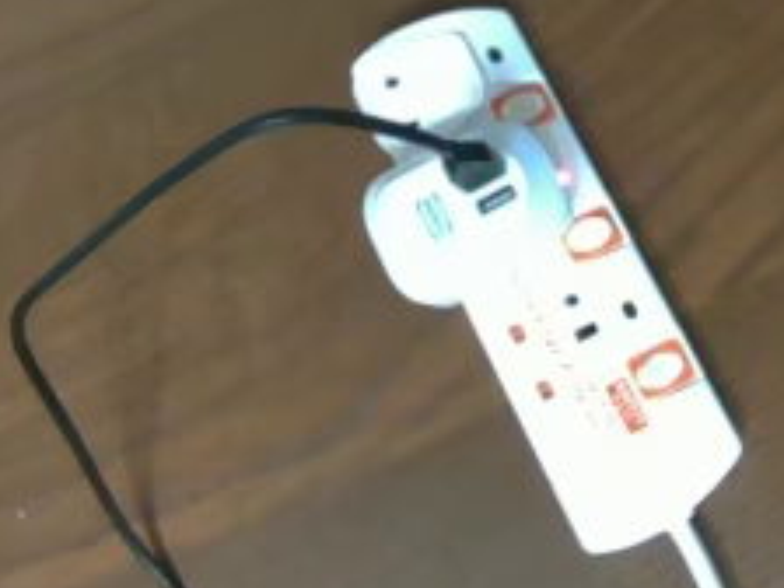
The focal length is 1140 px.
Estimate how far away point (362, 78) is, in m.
0.437
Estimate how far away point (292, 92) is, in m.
0.470
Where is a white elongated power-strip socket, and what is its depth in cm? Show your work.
Pixel: (624, 425)
Edge pixels: (392, 34), (664, 535)
Size in the image = sqrt((664 - 392)^2 + (535 - 34)^2) = 570 px
Physical size: about 20.8 cm
Depth = focal length * physical size / size in the image = 1140 * 20.8 / 570 = 41.6 cm
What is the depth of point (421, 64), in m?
0.432
